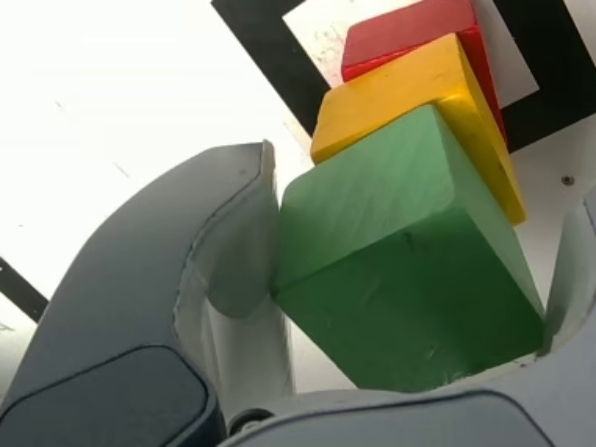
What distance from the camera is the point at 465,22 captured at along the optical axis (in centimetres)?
17.2

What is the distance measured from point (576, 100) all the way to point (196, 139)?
0.141 meters

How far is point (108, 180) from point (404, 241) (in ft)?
0.610

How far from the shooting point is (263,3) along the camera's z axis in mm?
208

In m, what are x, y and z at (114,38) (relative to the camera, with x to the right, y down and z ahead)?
(-0.068, -0.069, 0.222)

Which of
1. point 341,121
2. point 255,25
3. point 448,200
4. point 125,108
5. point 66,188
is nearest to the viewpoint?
point 448,200

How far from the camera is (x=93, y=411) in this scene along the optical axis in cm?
6.8

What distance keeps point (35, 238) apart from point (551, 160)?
0.229 metres

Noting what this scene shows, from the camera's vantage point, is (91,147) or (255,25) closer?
(255,25)

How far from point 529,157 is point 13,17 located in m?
0.200

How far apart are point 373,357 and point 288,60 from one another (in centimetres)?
13.2

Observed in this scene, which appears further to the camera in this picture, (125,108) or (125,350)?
(125,108)

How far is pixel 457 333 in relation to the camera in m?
0.113

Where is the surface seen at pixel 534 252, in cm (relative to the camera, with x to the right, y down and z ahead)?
(9.6, 1.2, 25.2)

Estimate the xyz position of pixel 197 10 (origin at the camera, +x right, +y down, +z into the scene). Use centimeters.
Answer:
(-3.5, -7.5, 21.2)

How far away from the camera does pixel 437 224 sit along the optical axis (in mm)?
103

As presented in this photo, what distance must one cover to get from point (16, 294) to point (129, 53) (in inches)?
6.15

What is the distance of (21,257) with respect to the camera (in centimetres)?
29.5

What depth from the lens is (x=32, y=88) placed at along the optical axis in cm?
23.9

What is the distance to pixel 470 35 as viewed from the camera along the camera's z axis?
0.554 ft

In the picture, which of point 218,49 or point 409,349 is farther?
point 218,49

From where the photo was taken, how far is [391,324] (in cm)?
11.4

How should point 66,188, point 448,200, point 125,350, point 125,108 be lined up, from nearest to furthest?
point 125,350, point 448,200, point 125,108, point 66,188
